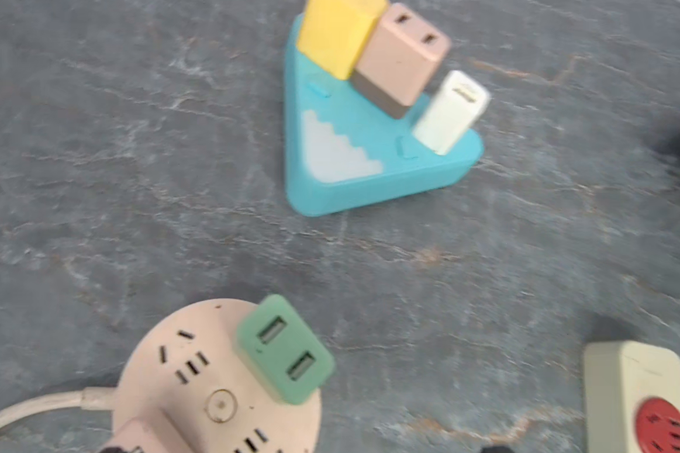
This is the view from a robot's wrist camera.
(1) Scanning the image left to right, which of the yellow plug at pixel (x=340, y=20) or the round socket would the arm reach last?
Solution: The yellow plug.
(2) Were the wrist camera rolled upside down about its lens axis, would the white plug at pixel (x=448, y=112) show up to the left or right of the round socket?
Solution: Left.
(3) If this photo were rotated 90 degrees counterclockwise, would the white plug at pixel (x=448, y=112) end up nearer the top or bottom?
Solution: Top.
